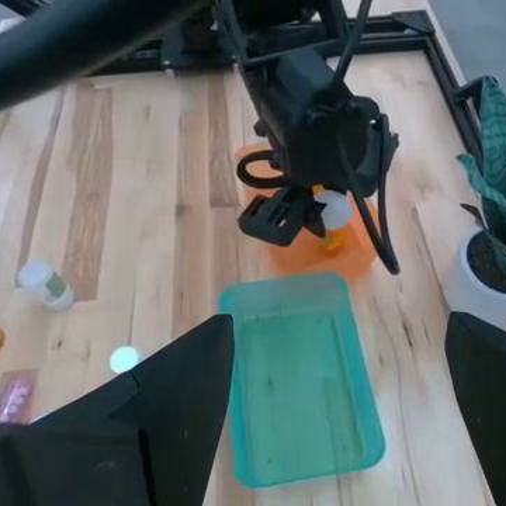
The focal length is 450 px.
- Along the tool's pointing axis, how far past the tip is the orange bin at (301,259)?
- 0.413 m.
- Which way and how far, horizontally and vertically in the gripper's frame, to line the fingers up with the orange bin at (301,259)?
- 0.003 m to the left, then 0.139 m down.
